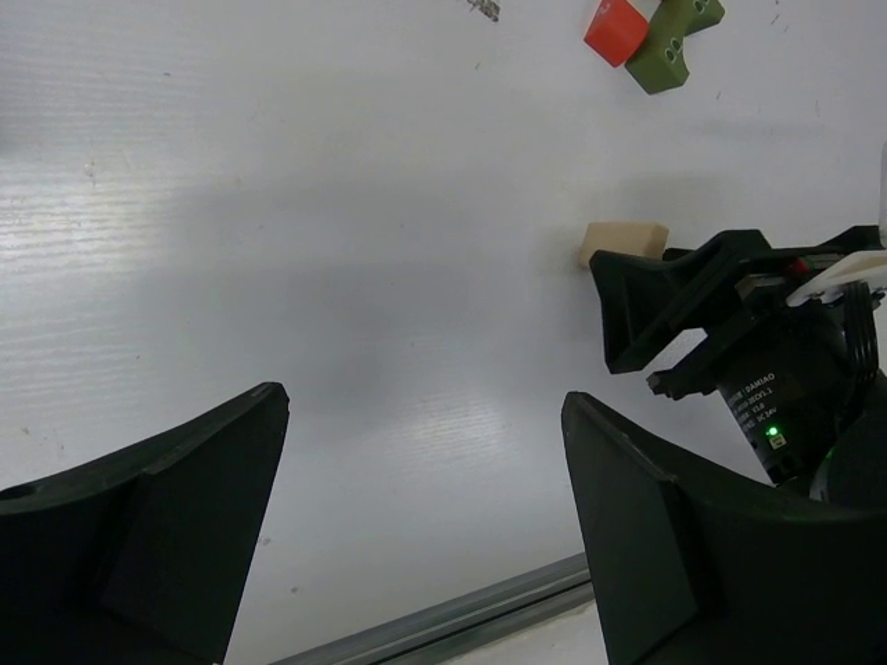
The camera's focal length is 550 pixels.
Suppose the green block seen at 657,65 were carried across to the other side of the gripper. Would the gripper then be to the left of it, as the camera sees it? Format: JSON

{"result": "no"}

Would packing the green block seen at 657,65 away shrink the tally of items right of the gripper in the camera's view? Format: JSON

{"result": "yes"}

